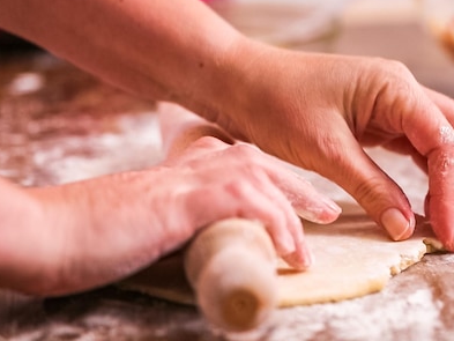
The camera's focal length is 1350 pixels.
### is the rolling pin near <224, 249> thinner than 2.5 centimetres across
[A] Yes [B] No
B

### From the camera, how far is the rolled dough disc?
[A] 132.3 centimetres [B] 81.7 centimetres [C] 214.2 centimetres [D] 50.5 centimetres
B

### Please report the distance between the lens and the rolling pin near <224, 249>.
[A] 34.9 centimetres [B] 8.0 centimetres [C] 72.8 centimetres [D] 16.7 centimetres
C

